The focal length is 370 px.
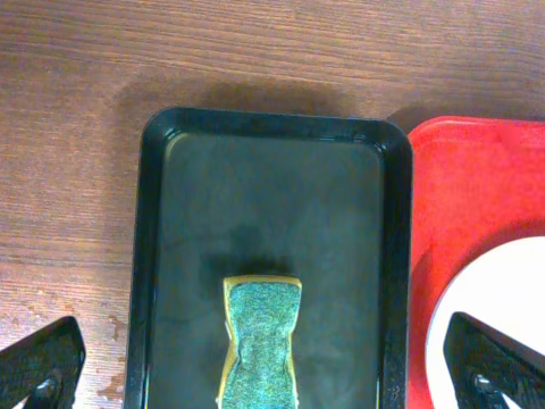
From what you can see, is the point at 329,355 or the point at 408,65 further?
the point at 408,65

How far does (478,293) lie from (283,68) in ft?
0.785

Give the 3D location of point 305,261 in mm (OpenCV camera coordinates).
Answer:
(26, 45, 287)

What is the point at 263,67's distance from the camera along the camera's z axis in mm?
301

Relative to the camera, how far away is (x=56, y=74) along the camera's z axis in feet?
0.947

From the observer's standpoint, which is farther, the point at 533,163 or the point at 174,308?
the point at 533,163

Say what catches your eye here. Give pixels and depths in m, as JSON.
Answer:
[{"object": "sponge", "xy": [262, 340], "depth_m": 0.255}]

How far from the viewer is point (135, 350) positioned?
245mm

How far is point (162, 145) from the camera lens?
0.280 meters

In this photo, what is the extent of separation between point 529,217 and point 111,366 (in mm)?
352

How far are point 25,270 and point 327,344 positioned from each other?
0.776ft

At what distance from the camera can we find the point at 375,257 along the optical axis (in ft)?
0.955

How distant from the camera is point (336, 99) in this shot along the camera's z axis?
0.304 meters

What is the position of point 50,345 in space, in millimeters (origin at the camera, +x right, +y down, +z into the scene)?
(-49, 31, 80)

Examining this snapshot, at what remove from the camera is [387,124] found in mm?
260

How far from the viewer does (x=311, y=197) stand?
0.291 meters

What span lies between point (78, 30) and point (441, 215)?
1.080ft
